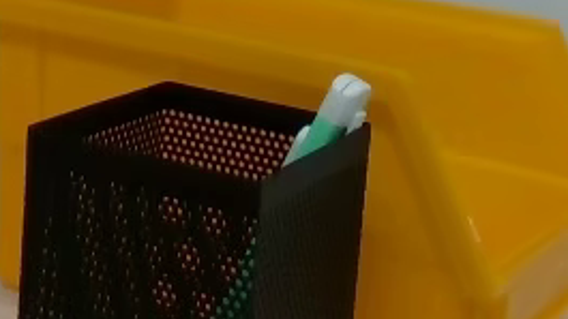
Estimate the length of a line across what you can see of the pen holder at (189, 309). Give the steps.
Real span ≈ 9.7 cm
Opposite edges: (21, 278), (355, 296)
Span in the image = √((355 - 21)² + (296 - 278)²) = 334 px
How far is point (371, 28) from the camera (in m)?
0.547
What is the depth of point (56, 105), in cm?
48.0
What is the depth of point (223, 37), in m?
0.434
